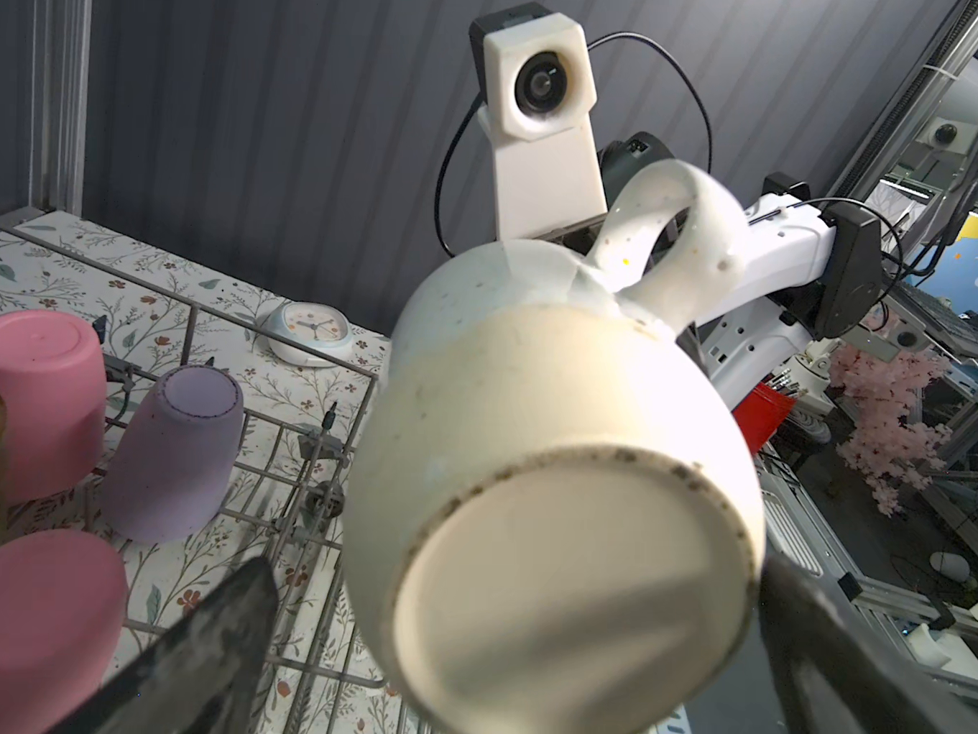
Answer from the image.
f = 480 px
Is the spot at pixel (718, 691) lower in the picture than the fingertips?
Yes.
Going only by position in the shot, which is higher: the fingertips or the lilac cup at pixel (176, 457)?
In the shot, the lilac cup at pixel (176, 457) appears higher than the fingertips.
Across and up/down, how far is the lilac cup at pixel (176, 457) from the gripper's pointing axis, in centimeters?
To line the gripper up with the lilac cup at pixel (176, 457) in its own frame, it should move 21.9 centimeters left and 13.7 centimeters down.
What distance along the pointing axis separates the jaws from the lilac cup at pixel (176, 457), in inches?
The lilac cup at pixel (176, 457) is 7.2 inches ahead.
